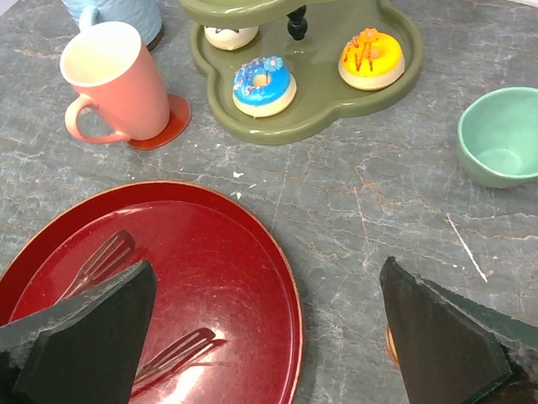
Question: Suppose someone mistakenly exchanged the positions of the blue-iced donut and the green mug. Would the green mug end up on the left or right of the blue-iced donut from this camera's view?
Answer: Left

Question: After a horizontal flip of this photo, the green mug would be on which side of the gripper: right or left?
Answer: Left

